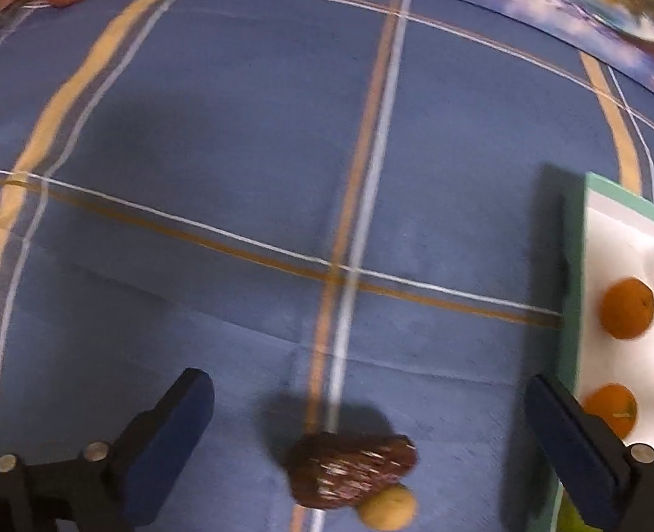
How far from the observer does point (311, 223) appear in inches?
7.54

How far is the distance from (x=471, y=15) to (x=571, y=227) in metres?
0.223

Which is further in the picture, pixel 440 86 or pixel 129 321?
pixel 440 86

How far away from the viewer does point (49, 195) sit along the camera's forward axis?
185mm

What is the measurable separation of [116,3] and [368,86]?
0.876ft

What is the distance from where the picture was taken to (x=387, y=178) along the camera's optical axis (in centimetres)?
20.3

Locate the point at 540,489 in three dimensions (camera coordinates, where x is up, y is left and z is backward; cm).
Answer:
(-11.8, -10.7, -14.5)

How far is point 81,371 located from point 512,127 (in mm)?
303

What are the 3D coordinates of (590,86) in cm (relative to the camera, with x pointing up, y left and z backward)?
(16.9, -24.0, -25.4)

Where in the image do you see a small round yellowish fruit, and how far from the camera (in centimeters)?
(389,508), 13.4 centimeters

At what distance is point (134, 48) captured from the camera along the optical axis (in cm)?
22.6

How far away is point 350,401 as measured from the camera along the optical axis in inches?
6.53

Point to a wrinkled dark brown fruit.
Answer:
(351, 467)

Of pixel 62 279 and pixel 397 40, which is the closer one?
pixel 62 279

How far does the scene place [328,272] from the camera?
0.185m

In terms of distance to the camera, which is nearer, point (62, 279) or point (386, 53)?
point (62, 279)

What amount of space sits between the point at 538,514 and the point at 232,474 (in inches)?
6.01

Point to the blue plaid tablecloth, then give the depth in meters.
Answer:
[238, 138], 0.204 meters

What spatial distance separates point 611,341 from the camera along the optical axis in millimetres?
180

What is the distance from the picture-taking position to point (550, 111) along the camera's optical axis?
23.3cm
